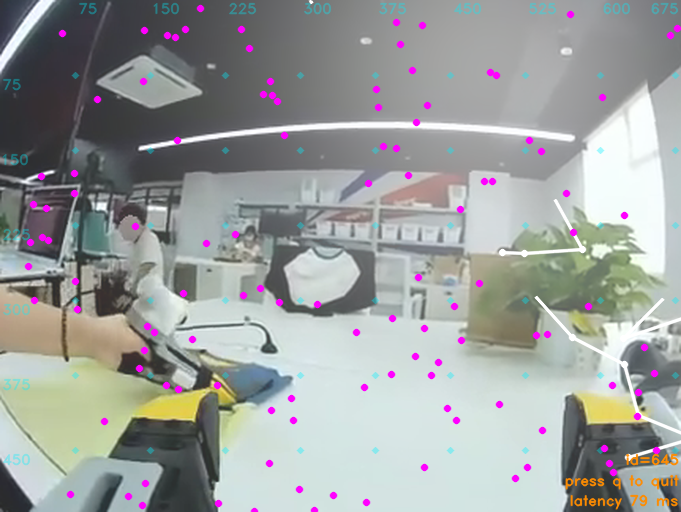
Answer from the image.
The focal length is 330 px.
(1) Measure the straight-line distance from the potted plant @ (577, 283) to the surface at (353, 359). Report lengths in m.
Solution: about 0.51 m
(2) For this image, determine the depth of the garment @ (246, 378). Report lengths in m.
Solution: about 0.52 m
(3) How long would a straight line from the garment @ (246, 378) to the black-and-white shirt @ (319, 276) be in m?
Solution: about 0.87 m
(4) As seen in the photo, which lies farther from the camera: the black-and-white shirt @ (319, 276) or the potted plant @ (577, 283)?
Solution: the black-and-white shirt
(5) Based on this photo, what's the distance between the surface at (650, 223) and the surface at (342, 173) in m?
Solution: about 4.71 m
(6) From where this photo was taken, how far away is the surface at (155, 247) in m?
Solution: about 2.37 m
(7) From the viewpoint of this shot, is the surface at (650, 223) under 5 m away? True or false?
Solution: true
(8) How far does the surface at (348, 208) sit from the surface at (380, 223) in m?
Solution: about 0.61 m
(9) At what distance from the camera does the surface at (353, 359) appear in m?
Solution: about 0.70 m
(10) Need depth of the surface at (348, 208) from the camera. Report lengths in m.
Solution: about 5.55 m
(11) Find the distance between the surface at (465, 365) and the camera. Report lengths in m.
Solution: about 0.66 m
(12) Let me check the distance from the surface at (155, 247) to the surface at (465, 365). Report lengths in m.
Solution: about 2.46 m
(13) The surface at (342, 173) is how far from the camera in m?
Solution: about 5.67 m
